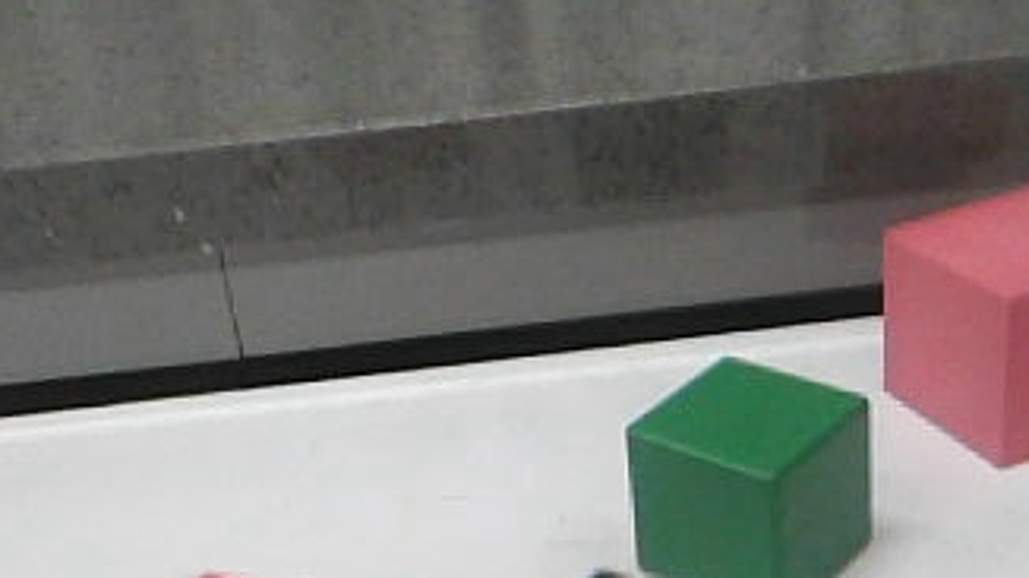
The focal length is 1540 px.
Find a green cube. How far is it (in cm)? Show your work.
Position in the image: (752, 459)
Edges: (632, 491), (869, 491)
Span in pixels = 869 − 632 = 237 px
True span ≈ 6.5 cm
Distance = focal length × true span / span in pixels = 1540 × 6.5 / 237 = 42.2 cm
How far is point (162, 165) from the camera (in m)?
0.517
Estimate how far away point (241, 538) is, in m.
0.478
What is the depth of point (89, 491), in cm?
51.0
